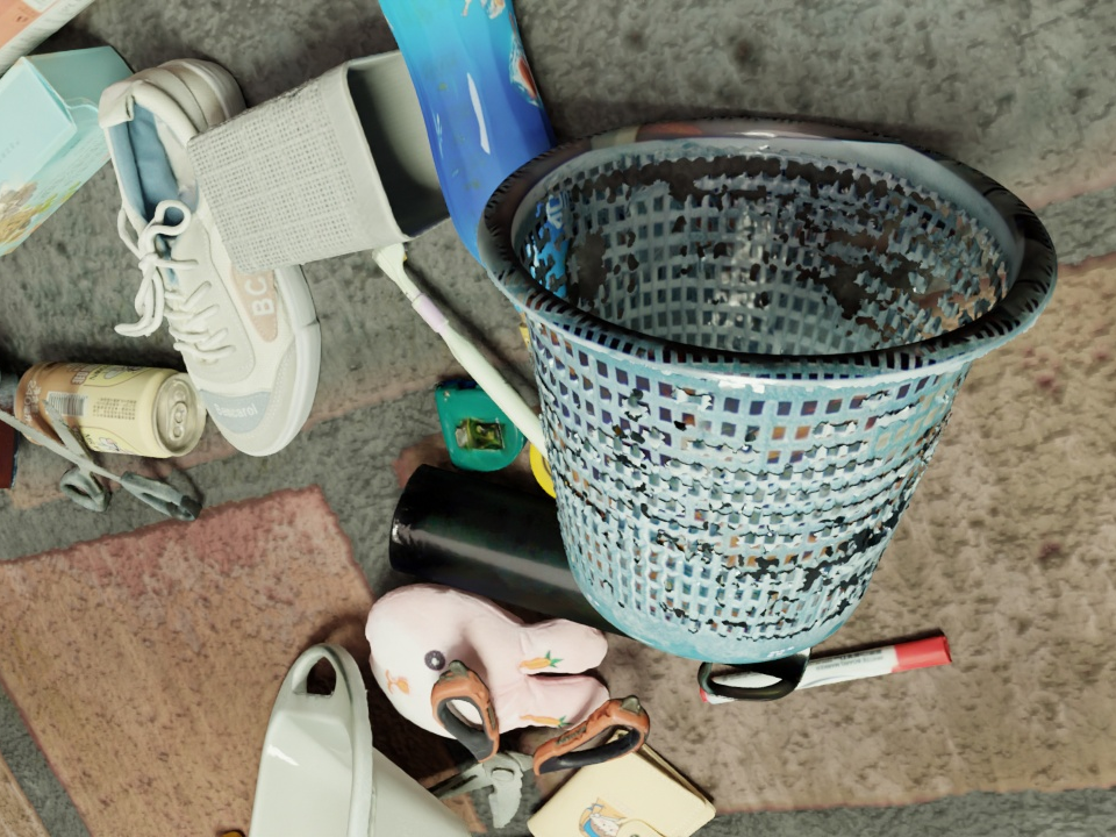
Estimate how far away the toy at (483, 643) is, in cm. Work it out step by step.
Edge pixels: (364, 631), (610, 697)
Physical span across the view: about 16.4 cm
Span in the image = sqrt((610 - 364)^2 + (697 - 631)^2) = 255 px
Focal length: about 1070 px
Distance from the camera = focal length * physical span / span in the image = 1070 * 16.4 / 255 = 68.8 cm
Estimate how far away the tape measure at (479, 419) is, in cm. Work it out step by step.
Edge pixels: (435, 387), (506, 467)
Physical span across the view: about 6.3 cm
Span in the image = sqrt((506 - 435)^2 + (467 - 387)^2) = 107 px
Distance from the camera = focal length * physical span / span in the image = 1070 * 6.3 / 107 = 63.0 cm
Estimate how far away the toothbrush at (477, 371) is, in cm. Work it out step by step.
Edge pixels: (375, 250), (555, 493)
Physical span across the view: about 17.1 cm
Span in the image = sqrt((555 - 375)^2 + (493 - 250)^2) = 302 px
Distance from the camera = focal length * physical span / span in the image = 1070 * 17.1 / 302 = 60.6 cm
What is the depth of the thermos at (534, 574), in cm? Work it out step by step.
Edge pixels: (395, 508), (806, 662)
Physical span across the view: about 25.6 cm
Span in the image = sqrt((806 - 395)^2 + (662 - 508)^2) = 439 px
Distance from the camera = focal length * physical span / span in the image = 1070 * 25.6 / 439 = 62.4 cm
